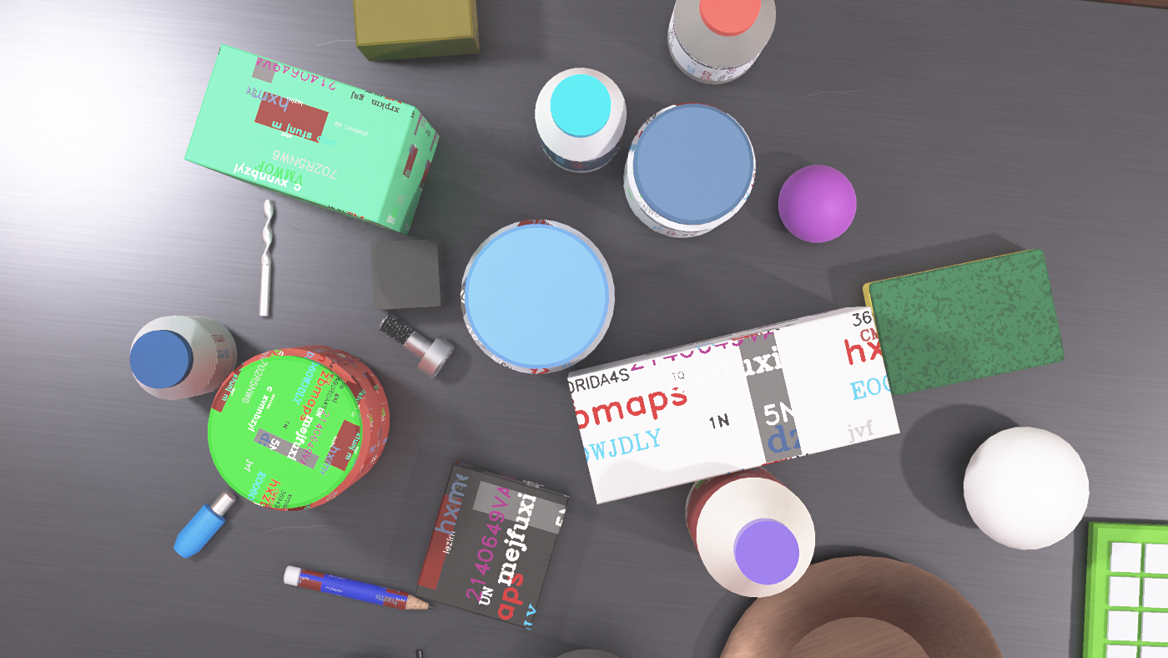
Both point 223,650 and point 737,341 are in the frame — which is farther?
point 223,650

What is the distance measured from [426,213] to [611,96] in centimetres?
15.9

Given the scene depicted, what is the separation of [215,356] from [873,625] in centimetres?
39.3

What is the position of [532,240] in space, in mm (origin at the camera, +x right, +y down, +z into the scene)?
(-26, -45, 953)

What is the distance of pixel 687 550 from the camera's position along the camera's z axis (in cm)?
105.5

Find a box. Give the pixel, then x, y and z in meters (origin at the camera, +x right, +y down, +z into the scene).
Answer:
[313, 139], at (-0.130, -0.091, 0.899)

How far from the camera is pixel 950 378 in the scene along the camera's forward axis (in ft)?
3.361

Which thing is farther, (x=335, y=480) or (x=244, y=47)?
(x=244, y=47)

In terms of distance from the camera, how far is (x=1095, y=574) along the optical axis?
3.416 feet

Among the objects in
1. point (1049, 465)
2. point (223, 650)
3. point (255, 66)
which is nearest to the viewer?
point (255, 66)

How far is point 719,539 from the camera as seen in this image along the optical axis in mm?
912

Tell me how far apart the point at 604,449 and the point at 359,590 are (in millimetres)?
182

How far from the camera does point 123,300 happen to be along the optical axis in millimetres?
1053

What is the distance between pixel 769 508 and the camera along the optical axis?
0.908m

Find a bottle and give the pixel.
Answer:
[750, 531]

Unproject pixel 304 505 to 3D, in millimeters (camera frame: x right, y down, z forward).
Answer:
(-142, 90, 953)

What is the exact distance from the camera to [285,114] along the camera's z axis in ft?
2.951

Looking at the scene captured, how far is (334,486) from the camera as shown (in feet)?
3.070
